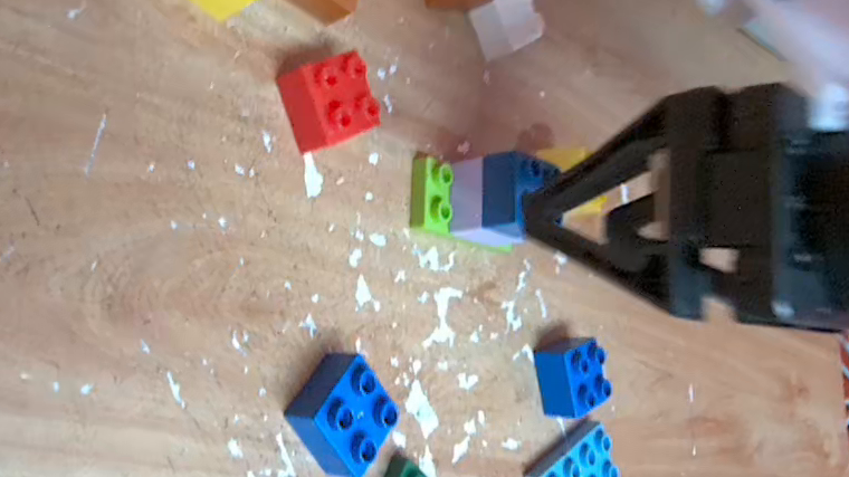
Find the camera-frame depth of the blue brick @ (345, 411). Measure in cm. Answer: 28.3 centimeters.
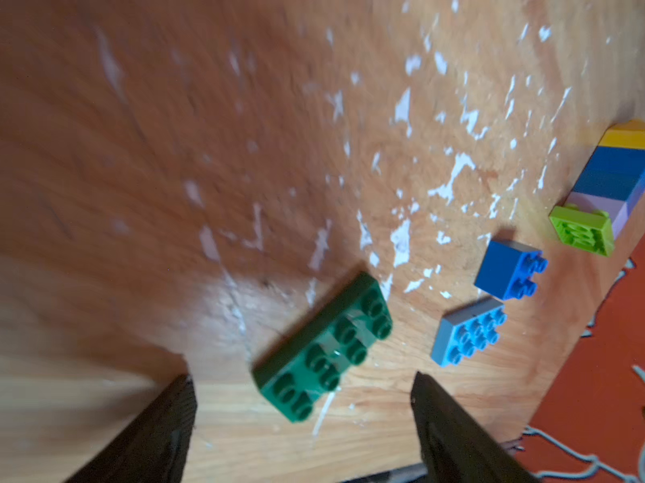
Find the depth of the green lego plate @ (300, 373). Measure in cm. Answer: 11.0 centimeters.
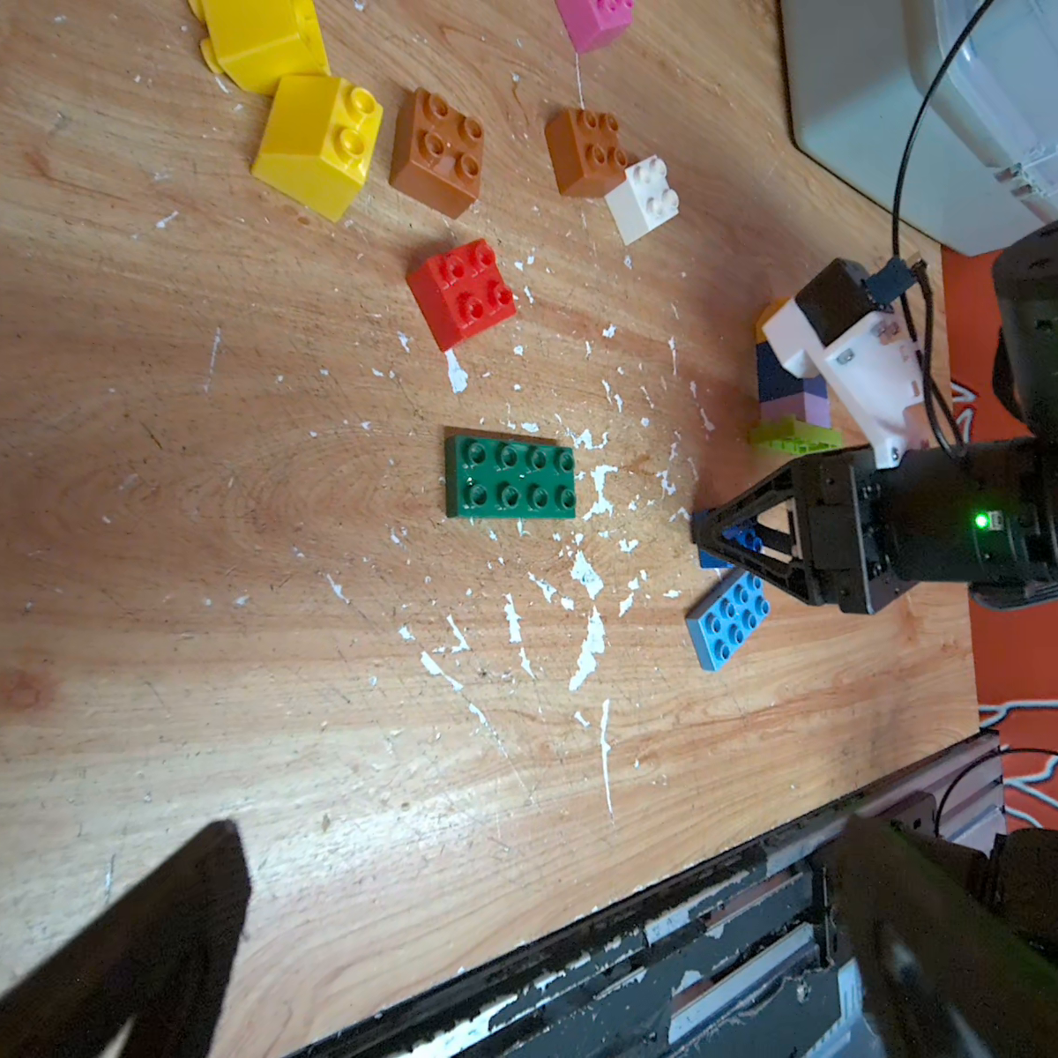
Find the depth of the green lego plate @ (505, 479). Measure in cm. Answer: 25.6 centimeters.
